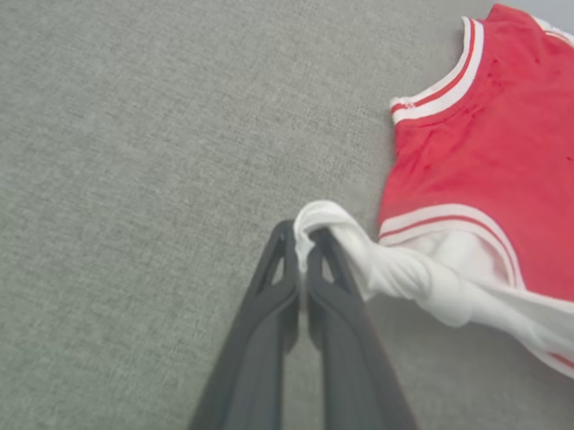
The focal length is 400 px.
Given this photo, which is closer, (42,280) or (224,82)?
(42,280)

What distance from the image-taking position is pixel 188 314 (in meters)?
0.14

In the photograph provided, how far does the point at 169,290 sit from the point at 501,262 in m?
0.13

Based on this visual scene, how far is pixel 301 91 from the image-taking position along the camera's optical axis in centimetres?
20.9

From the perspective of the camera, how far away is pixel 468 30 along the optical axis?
0.27 metres

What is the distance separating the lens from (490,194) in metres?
0.19

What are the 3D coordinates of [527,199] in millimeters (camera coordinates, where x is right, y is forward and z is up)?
(124, 196, 8)

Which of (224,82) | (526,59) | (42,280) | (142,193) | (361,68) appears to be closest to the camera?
(42,280)

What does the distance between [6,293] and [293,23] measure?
0.670ft

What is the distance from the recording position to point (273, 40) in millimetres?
228

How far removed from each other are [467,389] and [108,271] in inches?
5.65

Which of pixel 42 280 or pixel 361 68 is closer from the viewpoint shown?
pixel 42 280

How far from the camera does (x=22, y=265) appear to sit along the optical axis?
0.468 feet

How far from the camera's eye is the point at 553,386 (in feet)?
0.53

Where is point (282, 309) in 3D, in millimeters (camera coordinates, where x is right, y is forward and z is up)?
(-1, 77, -18)

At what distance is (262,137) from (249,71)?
46 millimetres

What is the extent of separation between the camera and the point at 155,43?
8.14 inches
